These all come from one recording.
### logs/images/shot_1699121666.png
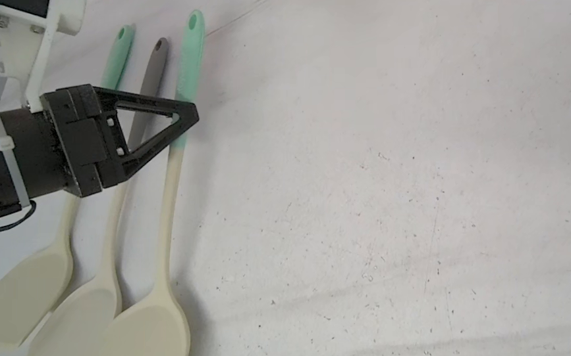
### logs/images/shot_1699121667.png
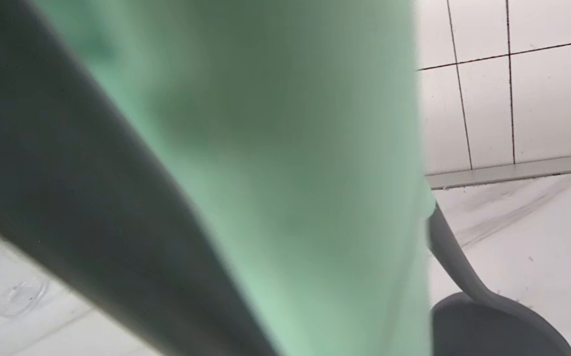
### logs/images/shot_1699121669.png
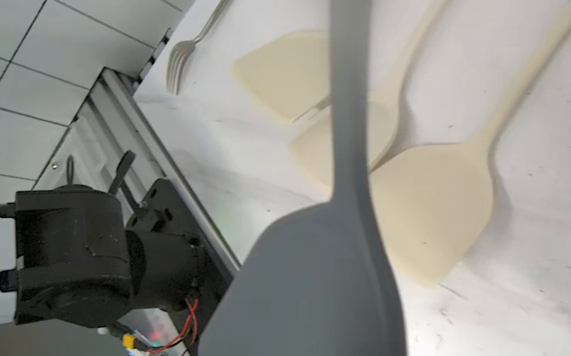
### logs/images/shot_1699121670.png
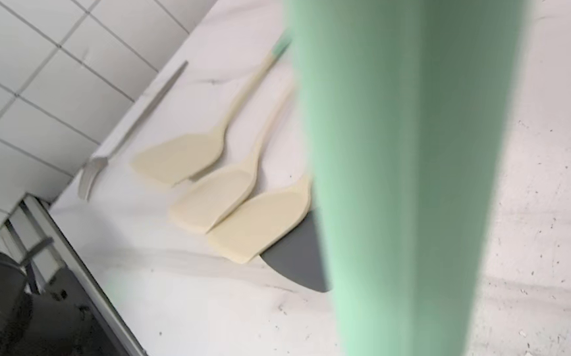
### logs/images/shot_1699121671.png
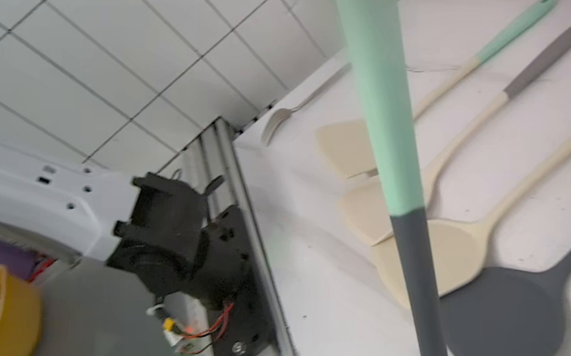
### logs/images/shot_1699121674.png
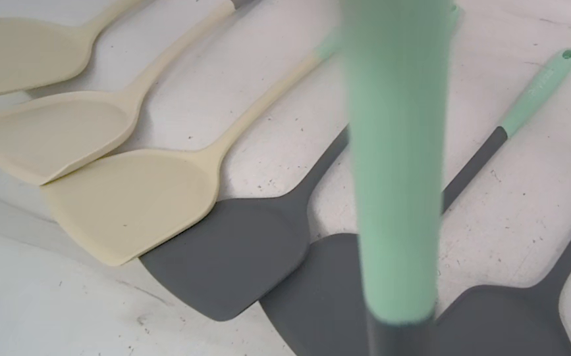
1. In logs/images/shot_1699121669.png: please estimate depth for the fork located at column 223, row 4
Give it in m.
0.520 metres
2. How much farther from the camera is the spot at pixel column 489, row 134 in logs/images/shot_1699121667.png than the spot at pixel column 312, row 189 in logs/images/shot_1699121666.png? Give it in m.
0.101 metres
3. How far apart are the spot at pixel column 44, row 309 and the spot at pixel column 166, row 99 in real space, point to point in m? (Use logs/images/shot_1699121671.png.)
0.347 metres
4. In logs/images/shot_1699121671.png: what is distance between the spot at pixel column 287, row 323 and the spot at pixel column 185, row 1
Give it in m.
0.436 metres
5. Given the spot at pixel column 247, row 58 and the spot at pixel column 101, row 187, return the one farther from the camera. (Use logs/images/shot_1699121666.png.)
the spot at pixel column 247, row 58
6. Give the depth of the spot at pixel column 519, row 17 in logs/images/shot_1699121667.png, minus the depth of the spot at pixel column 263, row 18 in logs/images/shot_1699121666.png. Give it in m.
-0.074 metres
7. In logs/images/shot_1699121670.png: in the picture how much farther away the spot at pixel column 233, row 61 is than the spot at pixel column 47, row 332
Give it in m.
0.138 metres
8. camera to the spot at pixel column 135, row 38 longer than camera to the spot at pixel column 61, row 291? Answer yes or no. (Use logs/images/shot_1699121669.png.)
yes
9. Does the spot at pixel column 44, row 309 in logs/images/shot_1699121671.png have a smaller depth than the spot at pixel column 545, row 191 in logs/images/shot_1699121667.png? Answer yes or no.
no
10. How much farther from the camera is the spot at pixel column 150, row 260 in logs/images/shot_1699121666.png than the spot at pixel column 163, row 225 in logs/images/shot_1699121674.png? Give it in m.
0.149 metres
